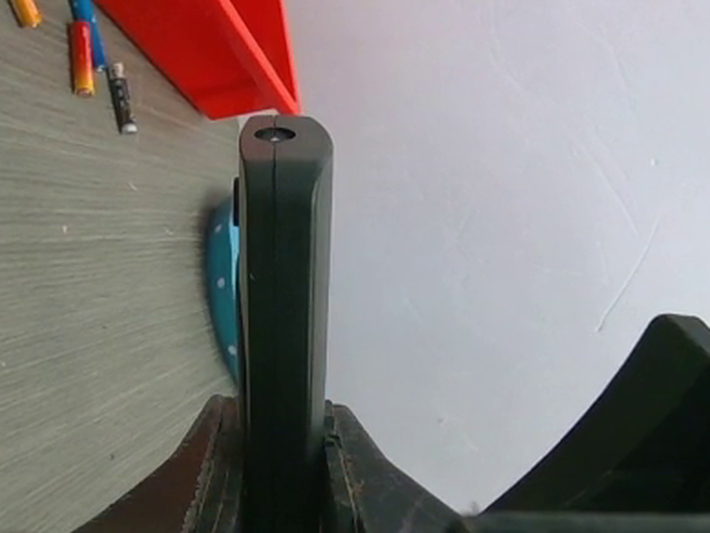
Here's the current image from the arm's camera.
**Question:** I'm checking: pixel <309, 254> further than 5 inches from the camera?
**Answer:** no

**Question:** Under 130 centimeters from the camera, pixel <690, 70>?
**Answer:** yes

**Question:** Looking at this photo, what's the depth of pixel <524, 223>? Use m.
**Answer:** approximately 0.724 meters

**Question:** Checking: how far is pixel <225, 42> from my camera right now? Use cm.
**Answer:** approximately 48.3 centimeters

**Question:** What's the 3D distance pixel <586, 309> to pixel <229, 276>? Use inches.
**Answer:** approximately 14.9 inches

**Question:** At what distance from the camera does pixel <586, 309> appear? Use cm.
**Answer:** approximately 72.0 centimeters

